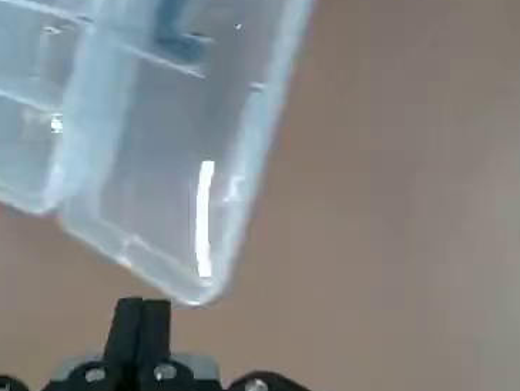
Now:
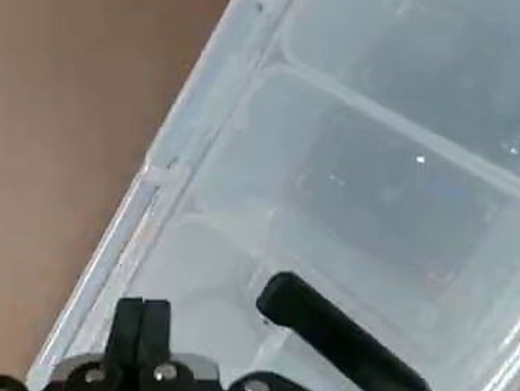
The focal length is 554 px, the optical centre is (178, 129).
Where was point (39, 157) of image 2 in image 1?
out of view
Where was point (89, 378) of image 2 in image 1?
on the gripper
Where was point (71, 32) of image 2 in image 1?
out of view
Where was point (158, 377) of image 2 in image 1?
on the gripper
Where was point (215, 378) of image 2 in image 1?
on the gripper
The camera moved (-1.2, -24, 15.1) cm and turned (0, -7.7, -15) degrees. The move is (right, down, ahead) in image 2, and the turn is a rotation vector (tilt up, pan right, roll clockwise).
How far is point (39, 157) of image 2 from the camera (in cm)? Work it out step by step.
Same point in image 1: out of view, so can't triangulate
Estimated depth ≈ 33.7 cm
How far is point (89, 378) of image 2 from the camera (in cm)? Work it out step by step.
Same point in image 1: it moves with the camera, so can't triangulate
Estimated depth ≈ 10.7 cm
